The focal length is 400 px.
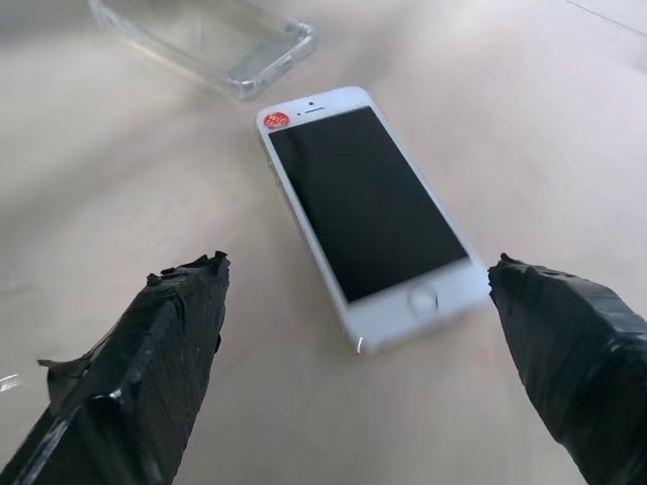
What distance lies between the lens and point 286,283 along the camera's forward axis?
0.136 meters

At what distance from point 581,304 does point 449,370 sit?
58 millimetres

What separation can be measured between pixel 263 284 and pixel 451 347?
0.208 ft

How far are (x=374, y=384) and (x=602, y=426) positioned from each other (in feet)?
0.211

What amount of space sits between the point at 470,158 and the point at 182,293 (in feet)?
0.433

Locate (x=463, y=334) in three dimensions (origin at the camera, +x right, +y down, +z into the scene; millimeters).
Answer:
(46, 29, 126)

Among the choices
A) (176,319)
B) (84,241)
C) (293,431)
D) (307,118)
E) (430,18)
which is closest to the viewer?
(176,319)

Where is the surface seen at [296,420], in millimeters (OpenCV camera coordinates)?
(-6, 49, 110)

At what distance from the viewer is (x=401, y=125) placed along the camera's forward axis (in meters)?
0.173

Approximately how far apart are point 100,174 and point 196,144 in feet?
0.132

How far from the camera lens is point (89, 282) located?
0.452 feet

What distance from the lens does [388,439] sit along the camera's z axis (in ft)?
0.361

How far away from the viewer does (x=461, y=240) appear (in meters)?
0.143

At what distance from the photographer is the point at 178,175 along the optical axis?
0.162m

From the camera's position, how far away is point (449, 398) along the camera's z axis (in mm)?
115

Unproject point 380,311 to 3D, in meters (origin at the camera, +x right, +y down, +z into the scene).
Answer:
(0.020, 0.022, 0.130)

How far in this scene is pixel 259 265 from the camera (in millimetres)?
139

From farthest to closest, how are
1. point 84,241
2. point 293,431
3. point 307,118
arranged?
point 307,118 > point 84,241 > point 293,431

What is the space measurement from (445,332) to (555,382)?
0.054m

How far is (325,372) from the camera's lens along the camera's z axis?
0.394 feet

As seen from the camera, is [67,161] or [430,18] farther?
[430,18]

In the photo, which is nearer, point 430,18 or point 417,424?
point 417,424

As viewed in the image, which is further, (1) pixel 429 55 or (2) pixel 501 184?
(1) pixel 429 55
